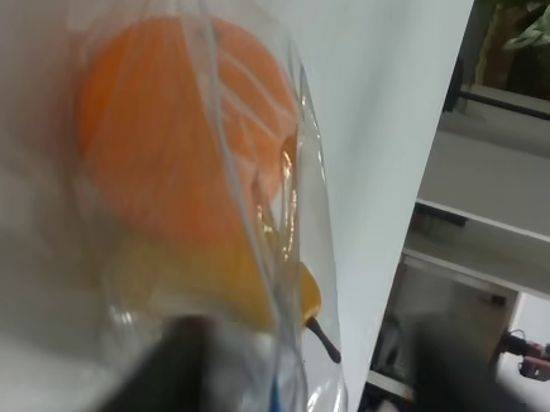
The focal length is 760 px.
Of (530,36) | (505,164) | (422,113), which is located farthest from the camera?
(505,164)

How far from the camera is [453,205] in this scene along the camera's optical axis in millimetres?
3618

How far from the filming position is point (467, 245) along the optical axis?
439.8cm

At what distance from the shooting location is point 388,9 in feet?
1.931

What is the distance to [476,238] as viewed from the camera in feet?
14.506

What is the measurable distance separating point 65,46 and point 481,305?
4385 mm

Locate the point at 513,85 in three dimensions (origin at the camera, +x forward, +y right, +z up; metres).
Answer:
(4.356, 1.369, 0.692)

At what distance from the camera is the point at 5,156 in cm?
24.1

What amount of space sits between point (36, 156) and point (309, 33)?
0.806ft

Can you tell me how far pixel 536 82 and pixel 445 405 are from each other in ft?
14.824

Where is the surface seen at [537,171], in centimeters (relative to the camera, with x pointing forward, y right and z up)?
(355.9, 122.9, 16.3)

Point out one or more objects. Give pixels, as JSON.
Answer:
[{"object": "bag", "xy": [196, 130]}]

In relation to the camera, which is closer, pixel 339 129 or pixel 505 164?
pixel 339 129

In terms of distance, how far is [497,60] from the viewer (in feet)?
14.232

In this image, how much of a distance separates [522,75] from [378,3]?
4.036 metres

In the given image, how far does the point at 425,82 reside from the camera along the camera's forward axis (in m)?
0.756

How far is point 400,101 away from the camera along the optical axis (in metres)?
0.689

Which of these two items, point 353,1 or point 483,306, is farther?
point 483,306
